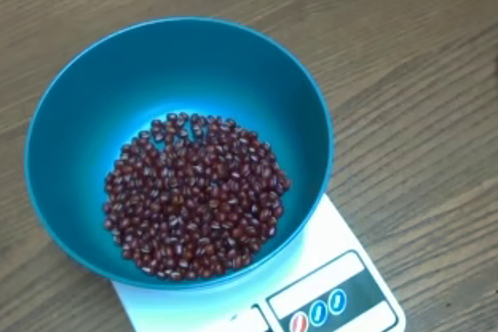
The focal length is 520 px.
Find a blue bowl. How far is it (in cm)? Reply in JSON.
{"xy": [177, 64], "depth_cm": 33.8}
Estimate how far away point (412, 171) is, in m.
0.387
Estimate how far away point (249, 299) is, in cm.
32.7
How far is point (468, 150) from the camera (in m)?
0.394
